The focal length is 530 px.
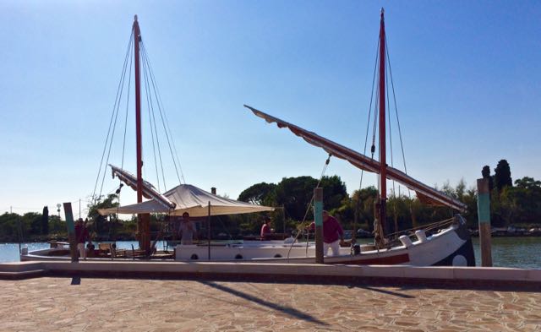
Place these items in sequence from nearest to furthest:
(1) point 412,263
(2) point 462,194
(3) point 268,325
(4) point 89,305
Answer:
(3) point 268,325
(4) point 89,305
(1) point 412,263
(2) point 462,194

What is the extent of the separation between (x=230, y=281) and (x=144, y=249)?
7.42 m

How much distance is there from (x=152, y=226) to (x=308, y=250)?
28460 mm

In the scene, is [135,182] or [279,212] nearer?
[135,182]

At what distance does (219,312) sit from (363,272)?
11.3 feet

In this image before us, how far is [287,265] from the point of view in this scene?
10.7 m

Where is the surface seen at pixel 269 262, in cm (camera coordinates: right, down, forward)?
(-3, 249, 1373)

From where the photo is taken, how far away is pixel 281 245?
1664cm

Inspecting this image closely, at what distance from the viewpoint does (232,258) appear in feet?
50.4

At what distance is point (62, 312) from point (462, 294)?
6324 millimetres

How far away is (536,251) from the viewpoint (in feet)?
128

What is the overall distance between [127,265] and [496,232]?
60915mm

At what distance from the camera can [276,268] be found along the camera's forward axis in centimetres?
1080

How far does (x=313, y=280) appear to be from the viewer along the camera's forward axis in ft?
34.2

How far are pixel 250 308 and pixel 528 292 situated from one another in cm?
451

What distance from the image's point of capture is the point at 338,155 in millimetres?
18531

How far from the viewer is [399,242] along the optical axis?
16.0 m

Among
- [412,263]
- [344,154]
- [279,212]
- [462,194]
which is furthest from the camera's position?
[462,194]

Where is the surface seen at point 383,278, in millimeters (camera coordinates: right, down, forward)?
(2120, 2112, 9984)

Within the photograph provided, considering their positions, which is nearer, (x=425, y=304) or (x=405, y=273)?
(x=425, y=304)

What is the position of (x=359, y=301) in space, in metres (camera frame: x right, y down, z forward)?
(1.41, 2.14, 8.42)

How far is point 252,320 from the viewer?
7.24 meters

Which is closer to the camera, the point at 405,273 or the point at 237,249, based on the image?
the point at 405,273
